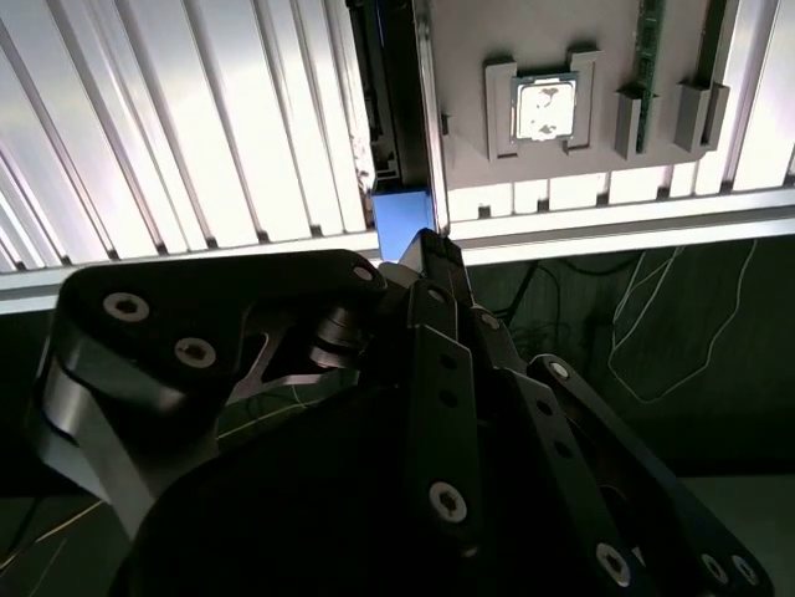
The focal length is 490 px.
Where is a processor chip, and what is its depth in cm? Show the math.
Pixel: (544, 100)
Edge pixels: (544, 77), (544, 139)
Span in pixels = 139 − 77 = 62 px
Physical span ≈ 3.4 cm
Distance = focal length × physical span ÷ span in pixels = 490 × 3.4 ÷ 62 = 26.9 cm
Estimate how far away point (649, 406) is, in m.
1.583
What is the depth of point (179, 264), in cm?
8.8
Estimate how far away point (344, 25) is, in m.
0.282
